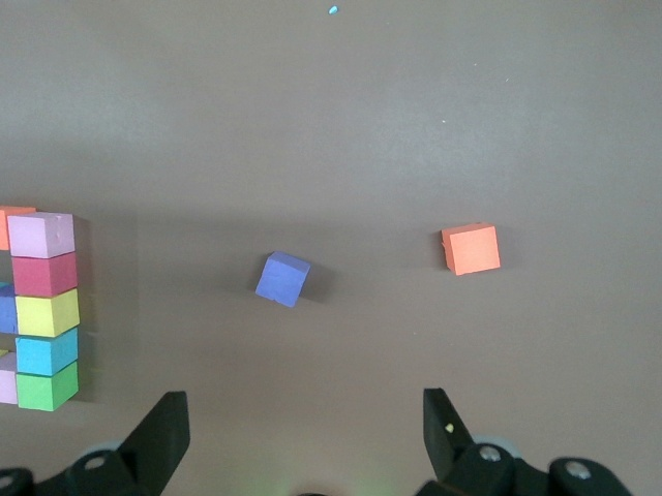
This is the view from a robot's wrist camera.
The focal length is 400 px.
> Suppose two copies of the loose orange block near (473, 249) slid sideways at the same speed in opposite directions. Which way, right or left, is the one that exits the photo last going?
Left
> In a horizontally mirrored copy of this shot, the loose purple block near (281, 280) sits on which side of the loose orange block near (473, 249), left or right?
Right
